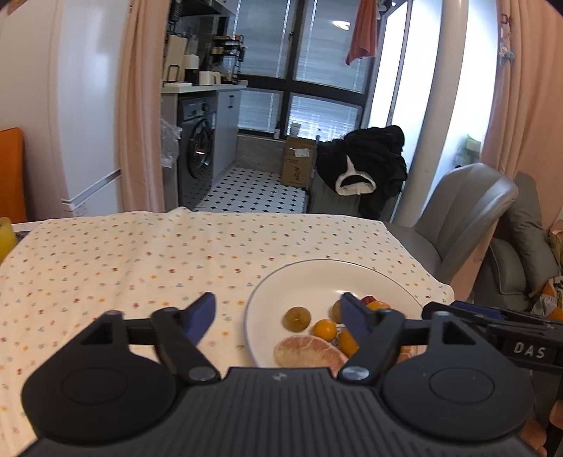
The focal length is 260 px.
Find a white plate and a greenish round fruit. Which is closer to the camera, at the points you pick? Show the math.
White plate: at (309, 281), depth ≈ 30.5 cm
Greenish round fruit: at (298, 318), depth ≈ 25.4 cm
Depths: 25.4 < 30.5
Closer to the camera: greenish round fruit
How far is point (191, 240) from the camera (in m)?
0.379
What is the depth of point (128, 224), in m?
0.390
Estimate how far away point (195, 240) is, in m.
0.380
